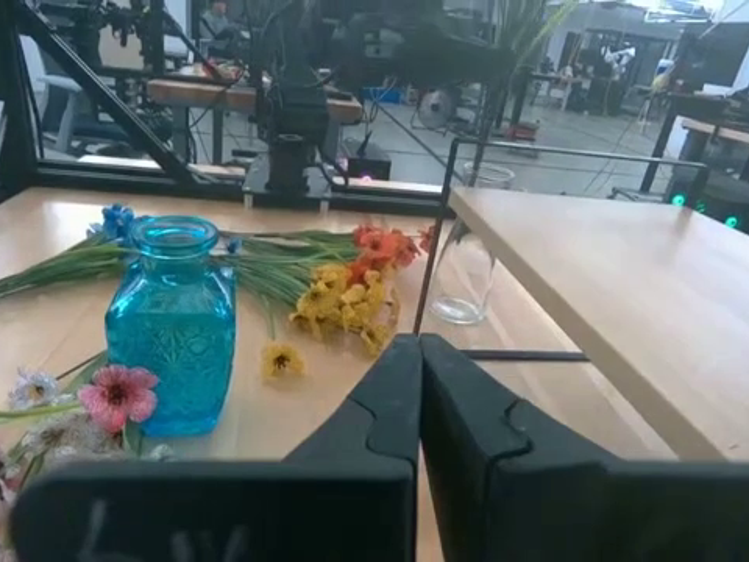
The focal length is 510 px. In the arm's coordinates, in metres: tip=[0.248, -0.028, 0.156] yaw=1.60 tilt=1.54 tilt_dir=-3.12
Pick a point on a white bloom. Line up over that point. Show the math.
White bloom: pixel (35, 391)
Spot straight below the gripper: below the image
Error right in the image ≈ -0.200 m
Error up in the image ≈ 0.169 m
Image right, in the arm's axes = (cos(yaw), sin(yaw)) = (cos(1.60), sin(1.60)) = (-0.029, 1.000)
Image up, in the arm's axes = (-sin(yaw), cos(yaw)) = (-1.000, -0.029)
Move = error right × image right + error up × image up = -0.200 × (-0.029, 1.000) + 0.169 × (-1.000, -0.029) = (-0.163, -0.205) m
Target = tip + move = (0.248, -0.028) + (-0.163, -0.205) = (0.085, -0.233) m
Distance to move = √((-0.163)² + (-0.205)²) = 0.262 m
Lined up before moving (within 0.02 m)? 0.262 ≥ 0.02, so no
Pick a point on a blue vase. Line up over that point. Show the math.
Blue vase: pixel (170, 314)
Spot straight below the gripper: below the image
Error right in the image ≈ -0.104 m
Error up in the image ≈ 0.143 m
Image right, in the arm's axes = (cos(yaw), sin(yaw)) = (cos(1.60), sin(1.60)) = (-0.029, 1.000)
Image up, in the arm's axes = (-sin(yaw), cos(yaw)) = (-1.000, -0.029)
Move = error right × image right + error up × image up = -0.104 × (-0.029, 1.000) + 0.143 × (-1.000, -0.029) = (-0.140, -0.108) m
Target = tip + move = (0.248, -0.028) + (-0.140, -0.108) = (0.108, -0.136) m
Distance to move = √((-0.140)² + (-0.108)²) = 0.177 m
Lined up before moving (within 0.02 m)? 0.177 ≥ 0.02, so no
